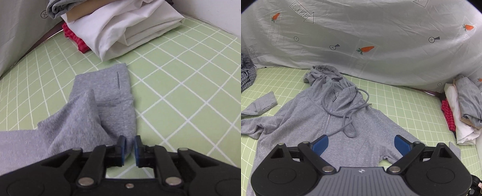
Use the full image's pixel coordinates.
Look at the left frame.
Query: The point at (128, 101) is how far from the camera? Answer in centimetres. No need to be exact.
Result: Roughly 19 cm.
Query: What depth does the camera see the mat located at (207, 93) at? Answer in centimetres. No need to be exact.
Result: The mat located at (207, 93) sits about 18 cm away.
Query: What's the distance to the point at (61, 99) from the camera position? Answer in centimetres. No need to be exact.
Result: It's 25 cm away.
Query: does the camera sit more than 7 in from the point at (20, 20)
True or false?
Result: true
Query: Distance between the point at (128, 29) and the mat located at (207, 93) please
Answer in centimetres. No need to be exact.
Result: Looks like 17 cm.
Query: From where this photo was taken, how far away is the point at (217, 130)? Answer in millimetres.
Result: Roughly 148 mm.
